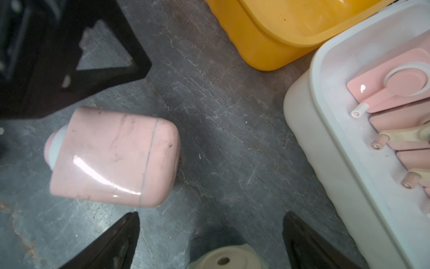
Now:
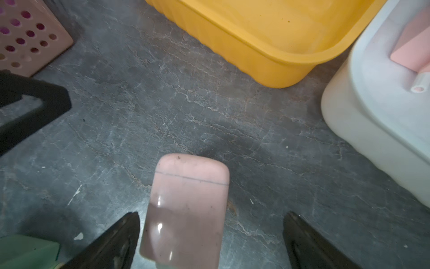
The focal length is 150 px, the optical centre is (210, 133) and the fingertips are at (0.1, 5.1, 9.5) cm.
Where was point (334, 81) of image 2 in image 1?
[299, 80]
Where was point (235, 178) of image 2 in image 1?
[192, 132]
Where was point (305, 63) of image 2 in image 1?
[282, 39]
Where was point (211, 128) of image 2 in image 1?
[185, 80]
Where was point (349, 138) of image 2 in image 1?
[296, 130]
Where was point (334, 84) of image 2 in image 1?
[298, 83]
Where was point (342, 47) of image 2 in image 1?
[314, 40]
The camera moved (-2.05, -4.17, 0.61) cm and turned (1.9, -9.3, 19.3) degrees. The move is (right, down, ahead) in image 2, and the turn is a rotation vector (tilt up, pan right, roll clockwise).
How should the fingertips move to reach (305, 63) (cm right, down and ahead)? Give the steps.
Match in image 1: (282, 39)
Lens distortion: small
With the camera's turn undone = (282, 39) rotated by (-1.9, 9.3, -19.3) degrees = (274, 15)
Parallax in y = 15 - 63 = -48 px
Pixels from centre = 15 - 133 = -118 px
Depth = (focal length * move down - pixels from centre * move ahead) / parallax = (150 * (-4.17) - (-118) * 0.61) / (-48) = (-625.5 - (-71.98)) / (-48) = -553.52 / (-48) = 11.5 cm
Right of the camera ≈ 7.3 cm
Down from the camera ≈ -5.1 cm
Offset = (right, down, depth) - fingertips = (7.3, -5.1, 11.5) - (0.1, 5.1, 9.5) = (7.2, -10.2, 2.0) cm
Between the fingers? no
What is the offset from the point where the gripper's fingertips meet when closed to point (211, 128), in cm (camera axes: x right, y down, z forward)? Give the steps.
Match in image 1: (185, 80)
Lens distortion: small, but non-square pixels can throw off triangulation
Estimated depth ≈ 18.9 cm
Right of the camera = (x - centre x) * depth / focal length = (211 - 210) * 18.9 / 150 = 0.1 cm
Down from the camera = (y - centre y) * depth / focal length = (128 - 133) * 18.9 / 150 = -0.6 cm
Offset = (right, down, depth) - fingertips = (0.1, -0.6, 18.9) - (0.1, 5.1, 9.5) = (0.0, -5.7, 9.4) cm
Between the fingers? no
